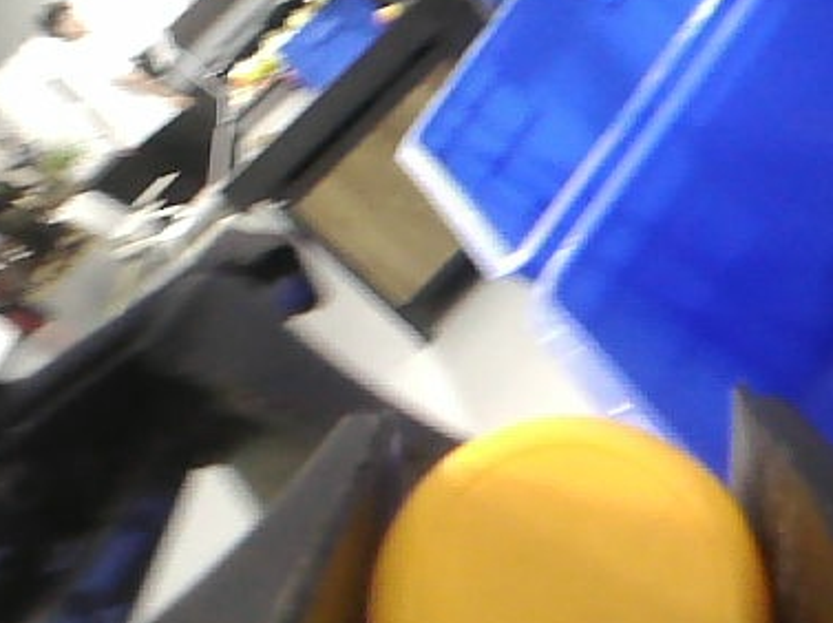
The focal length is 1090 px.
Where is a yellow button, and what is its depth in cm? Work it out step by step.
Position in the image: (568, 588)
Opposite edges: (374, 581), (765, 581)
Size in pixels = 765 - 374 = 391 px
Physical size ~ 3.5 cm
Depth = focal length * physical size / size in pixels = 1090 * 3.5 / 391 = 9.8 cm
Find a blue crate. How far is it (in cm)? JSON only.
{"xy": [580, 49], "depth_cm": 98.7}
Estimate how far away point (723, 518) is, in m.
0.101
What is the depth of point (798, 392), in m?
0.590
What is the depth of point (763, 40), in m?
0.547
